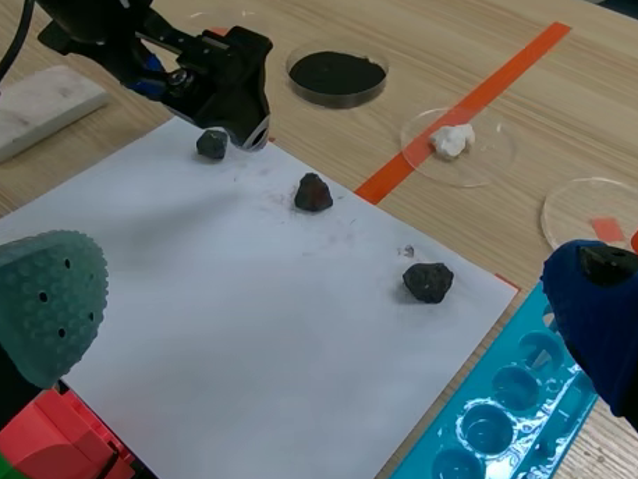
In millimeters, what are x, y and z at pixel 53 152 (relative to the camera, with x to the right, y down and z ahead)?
(-198, -65, 430)

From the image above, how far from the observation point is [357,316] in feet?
1.07

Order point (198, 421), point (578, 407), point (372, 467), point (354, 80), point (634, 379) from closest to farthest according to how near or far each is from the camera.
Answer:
point (634, 379) < point (578, 407) < point (372, 467) < point (198, 421) < point (354, 80)

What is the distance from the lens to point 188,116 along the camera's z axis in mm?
298

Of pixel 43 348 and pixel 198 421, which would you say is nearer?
pixel 43 348

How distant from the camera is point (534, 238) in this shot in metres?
0.36

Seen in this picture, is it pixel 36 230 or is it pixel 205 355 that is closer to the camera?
pixel 205 355

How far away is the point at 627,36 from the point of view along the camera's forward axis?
51.2 centimetres

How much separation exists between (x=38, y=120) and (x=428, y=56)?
32.8cm

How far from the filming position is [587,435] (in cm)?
27.0

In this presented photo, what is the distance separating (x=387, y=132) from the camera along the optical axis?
43.1cm

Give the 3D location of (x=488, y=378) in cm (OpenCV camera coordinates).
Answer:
(7.0, 5.8, 22.0)

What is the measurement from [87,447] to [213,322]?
90mm

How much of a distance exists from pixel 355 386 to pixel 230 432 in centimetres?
6.9

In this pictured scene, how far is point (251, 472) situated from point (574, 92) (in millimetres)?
400

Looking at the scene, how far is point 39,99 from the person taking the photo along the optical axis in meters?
0.45

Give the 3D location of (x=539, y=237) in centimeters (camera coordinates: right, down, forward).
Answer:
(15.0, -0.2, 35.8)

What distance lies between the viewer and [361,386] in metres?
0.30

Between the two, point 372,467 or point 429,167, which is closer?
point 372,467

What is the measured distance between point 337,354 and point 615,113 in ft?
1.06

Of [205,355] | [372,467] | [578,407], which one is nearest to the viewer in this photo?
[578,407]

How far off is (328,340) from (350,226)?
0.09 meters

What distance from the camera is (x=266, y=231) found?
0.37 meters
